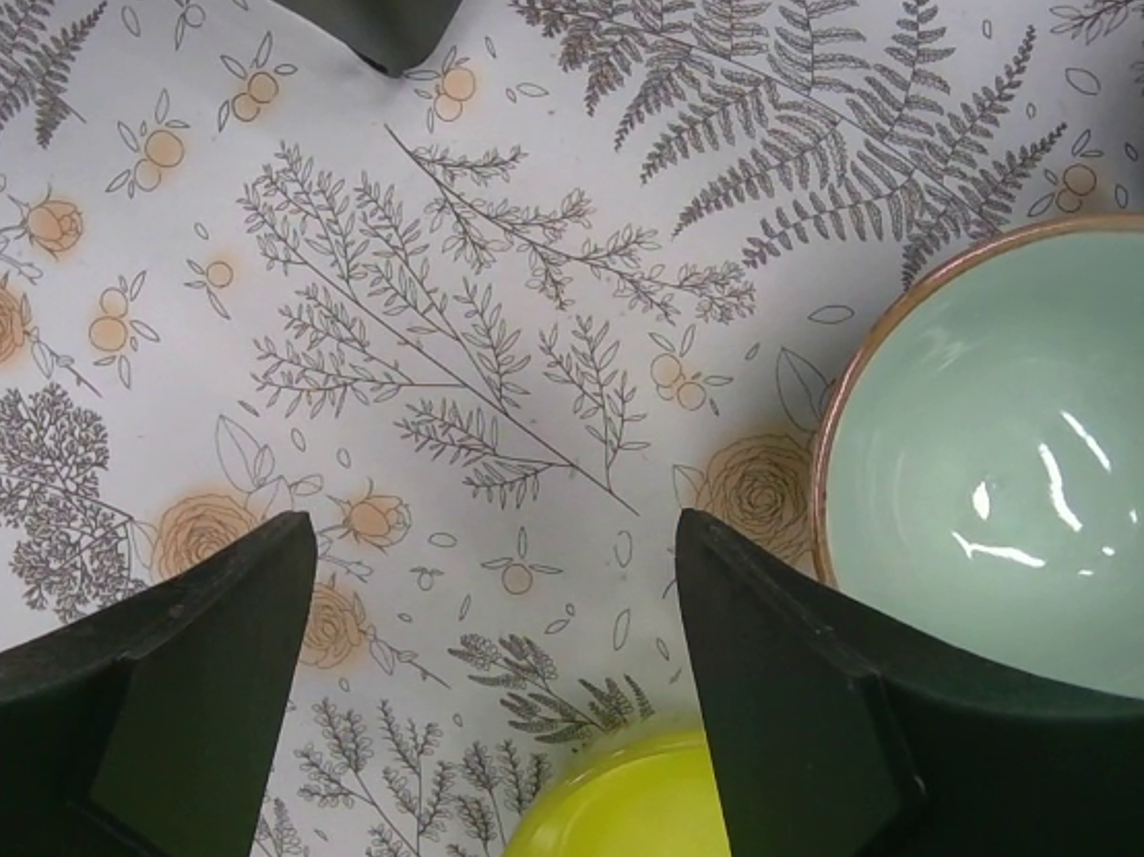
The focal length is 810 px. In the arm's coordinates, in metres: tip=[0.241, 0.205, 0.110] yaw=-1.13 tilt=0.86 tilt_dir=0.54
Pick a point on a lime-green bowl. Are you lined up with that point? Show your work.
Lime-green bowl: at (643, 839)
Where the gripper would land if it went straight down: (533, 485)
Gap right in the image ~ 0.033 m
Gap up in the image ~ -0.095 m
Image right, in the arm's axes = (cos(yaw), sin(yaw)) = (cos(-1.13), sin(-1.13)) = (0.427, -0.904)
Image up, in the arm's axes = (-sin(yaw), cos(yaw)) = (0.904, 0.427)
Move = gap right * image right + gap up * image up = 0.033 * (0.427, -0.904) + (-0.095) * (0.904, 0.427) = (-0.072, -0.070) m
Target = tip + move = (0.241, 0.205) + (-0.072, -0.070) = (0.169, 0.135) m
Distance to move = sqrt((-0.072)**2 + (-0.070)**2) = 0.100 m
Lined up (within 0.02 m)? 0.100 >= 0.02, so no
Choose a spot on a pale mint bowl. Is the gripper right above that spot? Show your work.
Pale mint bowl: at (1017, 480)
Where the gripper would land if it went straight down: (533, 485)
Gap right in the image ~ 0.128 m
Gap up in the image ~ 0.005 m
Image right, in the arm's axes = (cos(yaw), sin(yaw)) = (cos(-1.13), sin(-1.13)) = (0.427, -0.904)
Image up, in the arm's axes = (-sin(yaw), cos(yaw)) = (0.904, 0.427)
Move = gap right * image right + gap up * image up = 0.128 * (0.427, -0.904) + 0.005 * (0.904, 0.427) = (0.059, -0.114) m
Target = tip + move = (0.241, 0.205) + (0.059, -0.114) = (0.300, 0.091) m
Distance to move = sqrt(0.059**2 + (-0.114)**2) = 0.128 m
Lined up (within 0.02 m)? 0.128 >= 0.02, so no
